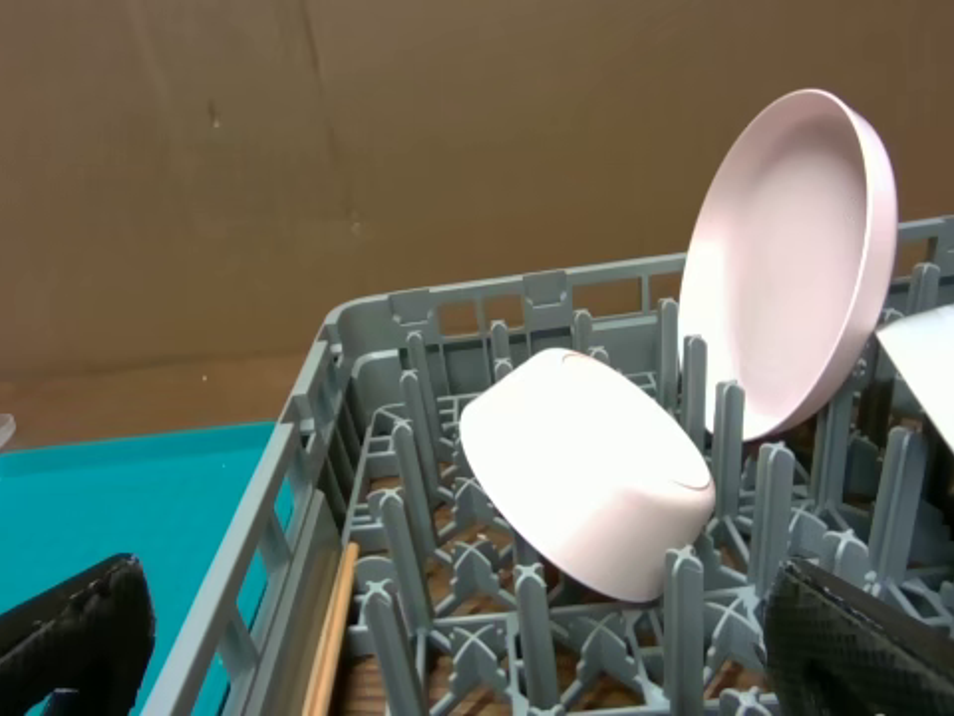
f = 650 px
Lateral offset direction of the chopstick relative to the TCP: left or right?
Answer: left
camera to the chopstick distance pls
Report lengths in centimeters.
Answer: 30.9
